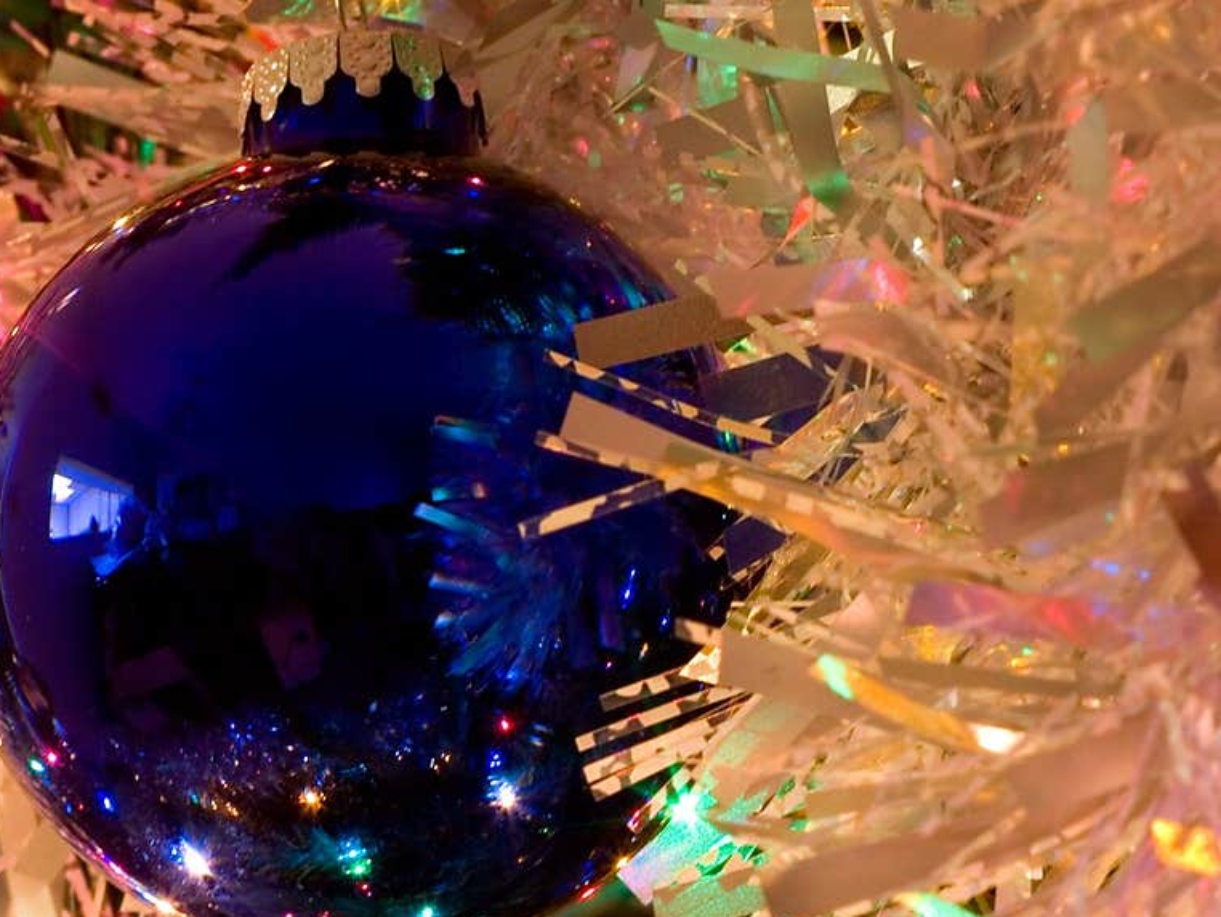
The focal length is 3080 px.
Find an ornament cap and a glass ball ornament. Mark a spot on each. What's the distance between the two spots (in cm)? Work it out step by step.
Ornament cap: at (362, 95), depth ≈ 26.9 cm
Glass ball ornament: at (324, 531), depth ≈ 23.9 cm
Offset across the image ≈ 3.4 cm
Depth offset = 26.9 − 23.9 = 3.0 cm
Total distance = √(offset across the image² + depth offset²) = √(3.4² + 3.0²) = 4.5 cm
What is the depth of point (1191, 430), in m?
0.205
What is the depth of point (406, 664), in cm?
24.0
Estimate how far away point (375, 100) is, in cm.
26.9
